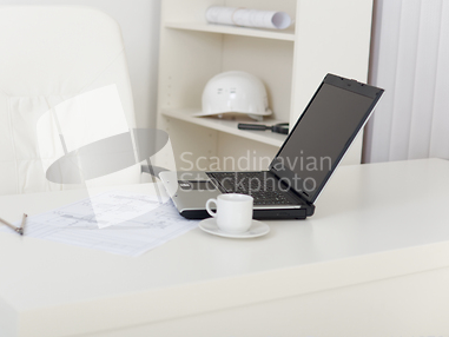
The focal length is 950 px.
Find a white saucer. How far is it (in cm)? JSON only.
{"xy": [246, 235], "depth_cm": 190.9}
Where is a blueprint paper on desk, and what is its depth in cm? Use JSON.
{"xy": [123, 217], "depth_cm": 204.0}
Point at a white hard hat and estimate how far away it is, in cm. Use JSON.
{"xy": [235, 96], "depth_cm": 315.6}
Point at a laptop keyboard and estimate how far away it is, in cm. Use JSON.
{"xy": [252, 186], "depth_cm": 220.1}
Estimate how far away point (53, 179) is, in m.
2.700
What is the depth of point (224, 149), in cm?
369.9
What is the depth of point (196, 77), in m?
3.524
